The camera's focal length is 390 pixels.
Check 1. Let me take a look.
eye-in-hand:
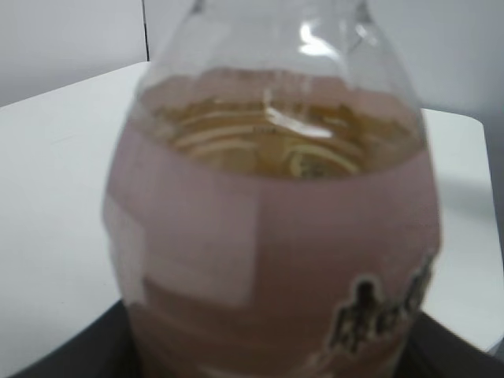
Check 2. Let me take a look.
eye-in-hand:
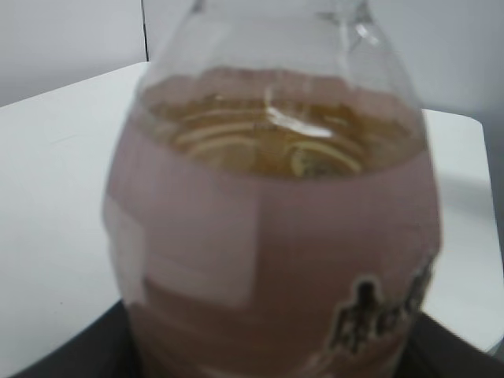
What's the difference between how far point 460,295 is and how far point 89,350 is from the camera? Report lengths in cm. Around 14.1 centimeters, I think.
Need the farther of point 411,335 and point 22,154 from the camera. Point 22,154.
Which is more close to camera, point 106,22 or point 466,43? Point 466,43 is closer.
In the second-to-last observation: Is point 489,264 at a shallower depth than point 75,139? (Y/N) Y
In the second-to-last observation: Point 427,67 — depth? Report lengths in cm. The camera is 42.7 centimeters from point 427,67.
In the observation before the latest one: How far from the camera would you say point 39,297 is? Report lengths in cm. Roughly 20.9 centimeters from the viewpoint.
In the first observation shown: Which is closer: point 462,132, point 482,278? That's point 482,278.
